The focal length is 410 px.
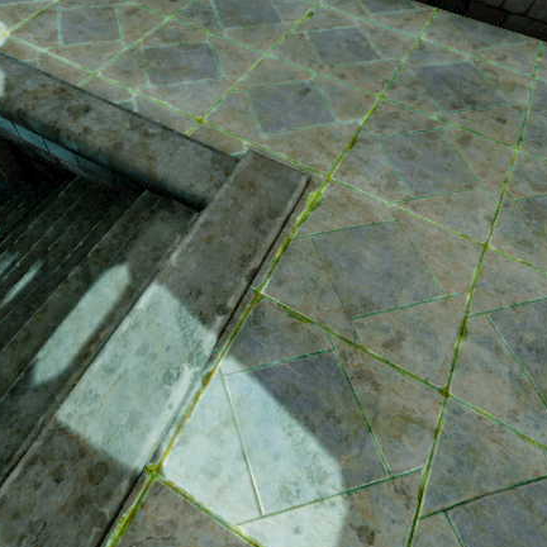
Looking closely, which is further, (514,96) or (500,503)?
(514,96)

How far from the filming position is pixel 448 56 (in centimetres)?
431

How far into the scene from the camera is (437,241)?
320 centimetres

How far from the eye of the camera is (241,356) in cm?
260

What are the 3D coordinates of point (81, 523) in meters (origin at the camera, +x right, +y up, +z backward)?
(-0.94, -1.19, -2.04)

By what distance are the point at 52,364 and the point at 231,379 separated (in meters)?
1.12

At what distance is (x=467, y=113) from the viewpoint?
3.91 meters

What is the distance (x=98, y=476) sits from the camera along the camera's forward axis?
2.13m

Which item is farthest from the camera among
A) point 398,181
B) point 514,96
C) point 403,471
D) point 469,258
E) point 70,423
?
point 514,96

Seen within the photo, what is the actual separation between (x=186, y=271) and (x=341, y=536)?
1.66 m

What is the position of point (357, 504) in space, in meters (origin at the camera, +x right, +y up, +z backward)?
(0.42, -1.19, -2.37)

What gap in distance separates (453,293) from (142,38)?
3756mm

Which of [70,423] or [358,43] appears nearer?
[70,423]

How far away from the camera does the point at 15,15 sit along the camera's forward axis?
3769 mm

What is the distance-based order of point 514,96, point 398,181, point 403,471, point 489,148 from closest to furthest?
point 403,471
point 398,181
point 489,148
point 514,96

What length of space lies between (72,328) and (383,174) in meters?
2.66

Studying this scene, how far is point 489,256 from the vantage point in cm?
320

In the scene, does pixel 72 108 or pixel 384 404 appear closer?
pixel 384 404

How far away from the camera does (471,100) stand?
13.1 feet

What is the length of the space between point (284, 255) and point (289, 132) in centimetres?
125

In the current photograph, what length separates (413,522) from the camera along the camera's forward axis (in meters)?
2.38

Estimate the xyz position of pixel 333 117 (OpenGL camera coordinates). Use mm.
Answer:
(547, 1457, -3666)

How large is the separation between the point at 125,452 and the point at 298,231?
5.93ft
